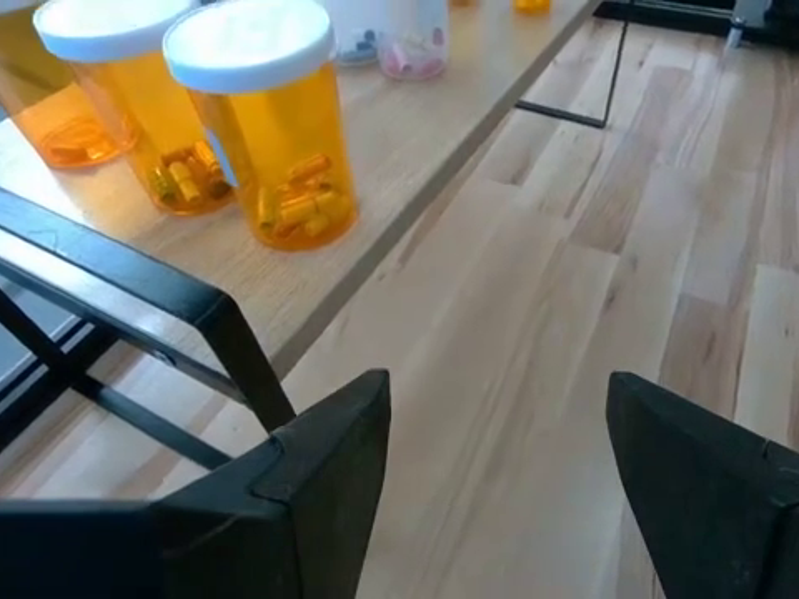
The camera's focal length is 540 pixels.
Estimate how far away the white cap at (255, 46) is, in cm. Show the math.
Actual size ≈ 4.3 cm
Opposite edges: (163, 46), (333, 46)
Apparent size = 333 - 163 = 170 px
Distance = focal length * actual size / apparent size = 540 * 4.3 / 170 = 13.7 cm
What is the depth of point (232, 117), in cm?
14.1
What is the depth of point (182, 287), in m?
0.128
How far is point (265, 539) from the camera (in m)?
0.050
